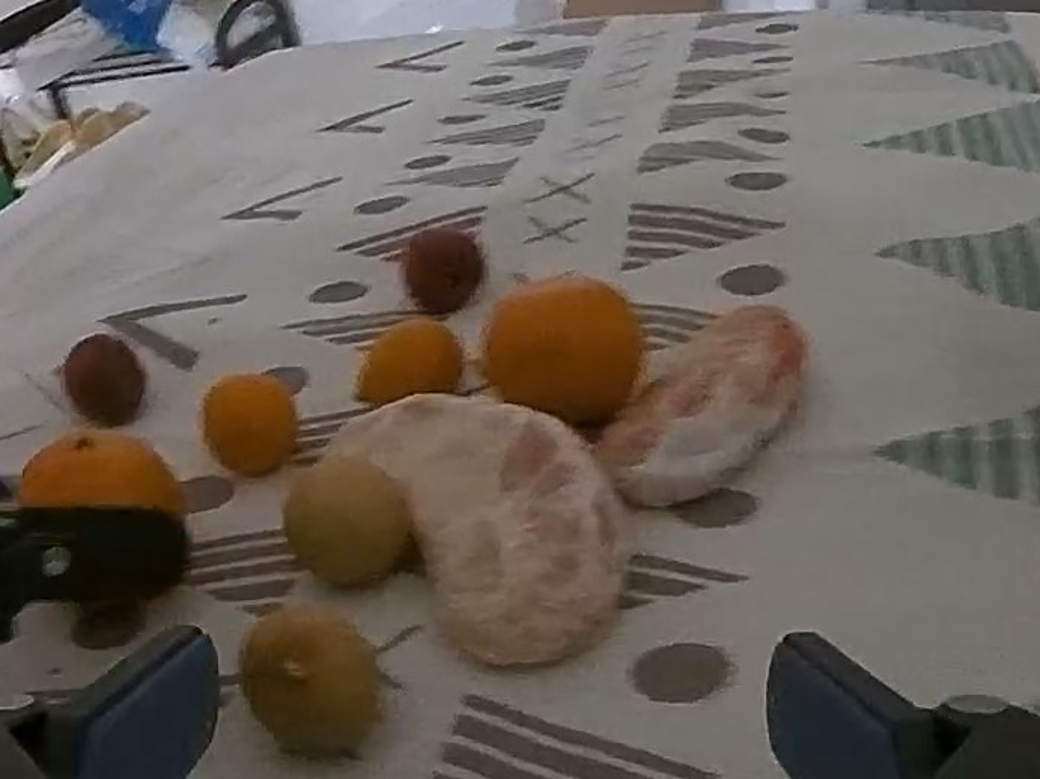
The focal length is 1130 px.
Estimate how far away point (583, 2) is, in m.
1.717
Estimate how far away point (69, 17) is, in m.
1.943
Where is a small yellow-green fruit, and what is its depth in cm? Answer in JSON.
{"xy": [309, 675], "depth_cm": 19.1}
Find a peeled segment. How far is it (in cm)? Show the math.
Location: (518, 521)
Edges: (426, 564), (591, 453)
Apparent span = sqrt((591 - 426)^2 + (564 - 453)^2) = 199 px
True span: about 4.0 cm
Depth = focal length * true span / apparent span = 1130 * 4.0 / 199 = 22.7 cm
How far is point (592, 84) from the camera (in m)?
0.469
